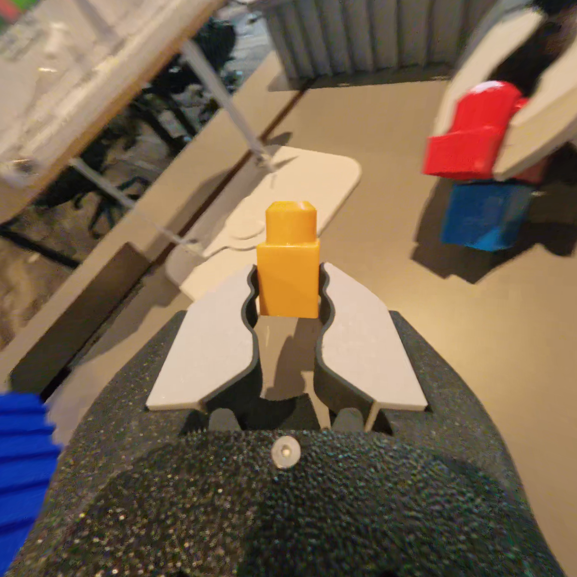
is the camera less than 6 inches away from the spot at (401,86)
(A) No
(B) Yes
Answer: A
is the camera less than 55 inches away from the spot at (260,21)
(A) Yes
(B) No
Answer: B
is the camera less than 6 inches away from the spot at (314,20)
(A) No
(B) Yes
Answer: A
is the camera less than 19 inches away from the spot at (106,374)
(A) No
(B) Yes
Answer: B
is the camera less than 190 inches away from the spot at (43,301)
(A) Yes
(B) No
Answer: A
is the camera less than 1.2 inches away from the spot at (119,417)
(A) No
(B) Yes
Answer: A
